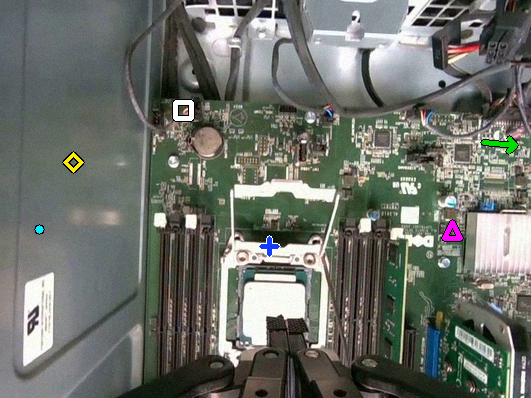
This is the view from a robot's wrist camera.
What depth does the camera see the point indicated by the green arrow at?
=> 23.3 centimetres
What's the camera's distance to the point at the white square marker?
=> 22.9 centimetres
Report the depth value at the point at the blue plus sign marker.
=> 21.9 centimetres
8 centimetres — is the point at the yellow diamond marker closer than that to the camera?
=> no
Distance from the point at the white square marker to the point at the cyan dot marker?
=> 13.5 centimetres
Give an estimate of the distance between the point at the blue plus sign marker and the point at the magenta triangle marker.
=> 13.2 centimetres
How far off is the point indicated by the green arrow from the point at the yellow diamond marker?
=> 27.8 centimetres
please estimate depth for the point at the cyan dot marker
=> 12.0 centimetres
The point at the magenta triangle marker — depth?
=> 23.2 centimetres
